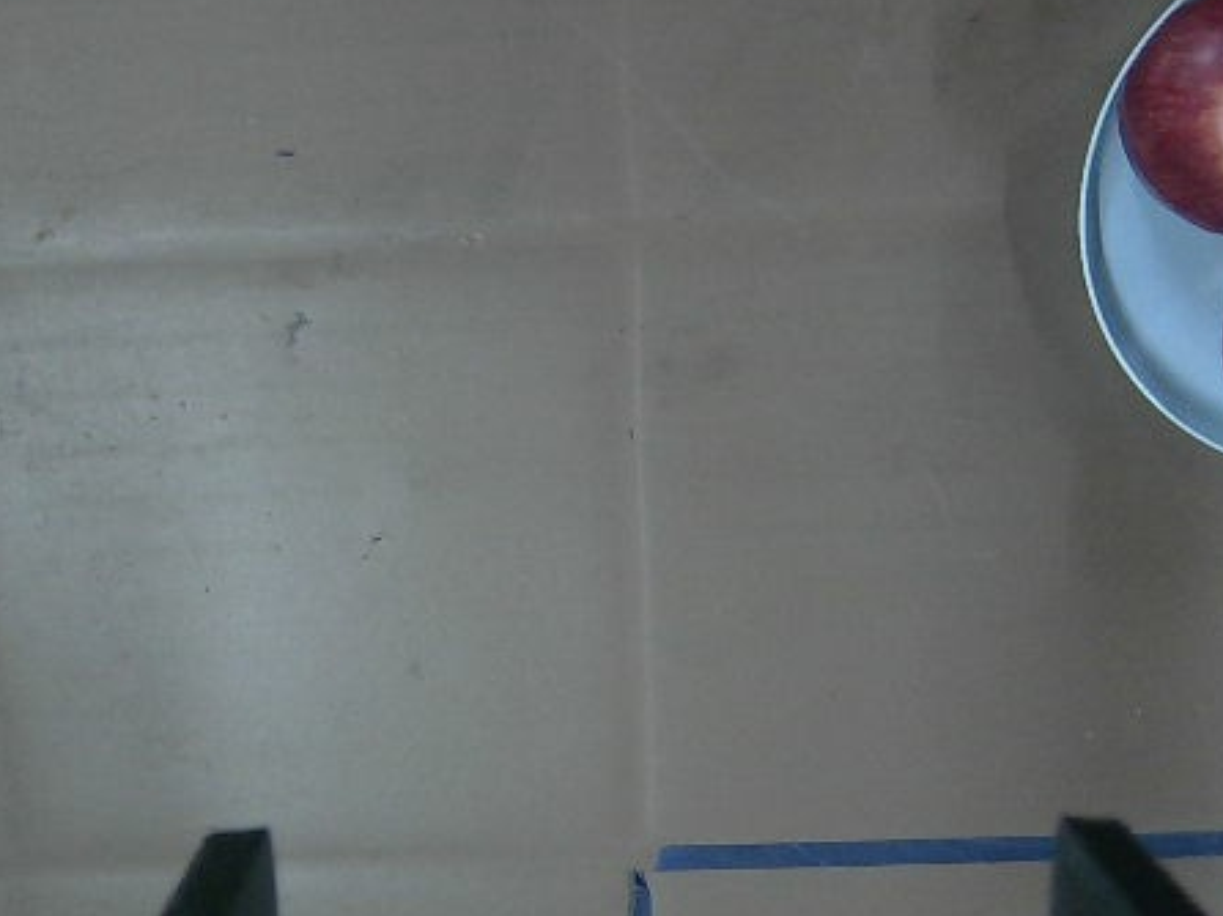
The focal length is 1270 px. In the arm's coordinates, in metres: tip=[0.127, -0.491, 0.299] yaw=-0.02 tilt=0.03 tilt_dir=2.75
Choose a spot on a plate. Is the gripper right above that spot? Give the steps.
Plate: at (1164, 272)
Going straight down, the gripper lands at: (624, 480)
Offset right in the picture ≈ 0.183 m
Offset up in the picture ≈ 0.071 m
Picture right, in the arm's axes = (cos(yaw), sin(yaw)) = (cos(-0.02), sin(-0.02)) = (1.000, -0.020)
Picture up, in the arm's axes = (-sin(yaw), cos(yaw)) = (0.020, 1.000)
Move = offset right × picture right + offset up × picture up = 0.183 × (1.000, -0.020) + 0.071 × (0.020, 1.000) = (0.184, 0.067) m
Goal = tip + move = (0.127, -0.491) + (0.184, 0.067) = (0.311, -0.424) m
Distance to move = √(0.184² + 0.067²) = 0.196 m
Lined up (within 0.02 m)? 0.196 ≥ 0.02, so no
